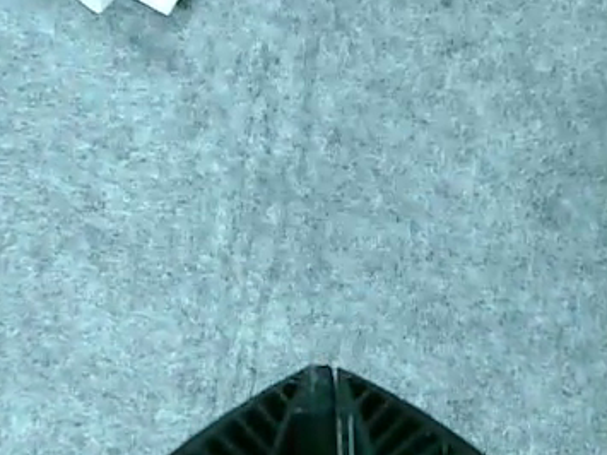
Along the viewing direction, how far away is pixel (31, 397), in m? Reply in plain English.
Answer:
Along the camera's viewing axis, pixel (31, 397) is 0.258 m out.
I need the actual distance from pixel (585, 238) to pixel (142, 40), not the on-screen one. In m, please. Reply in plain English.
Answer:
Pixel (142, 40) lies at a distance from pixel (585, 238) of about 0.147 m.
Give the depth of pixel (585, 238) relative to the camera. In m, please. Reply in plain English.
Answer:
In camera coordinates, pixel (585, 238) has a depth of 0.229 m.
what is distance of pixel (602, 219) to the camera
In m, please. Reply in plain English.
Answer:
The camera sees pixel (602, 219) at a depth of 0.228 m.
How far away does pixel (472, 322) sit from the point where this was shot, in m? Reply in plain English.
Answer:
In camera coordinates, pixel (472, 322) has a depth of 0.235 m.
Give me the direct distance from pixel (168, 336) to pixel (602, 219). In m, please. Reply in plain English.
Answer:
A string stretched from pixel (168, 336) to pixel (602, 219) would measure 0.139 m.
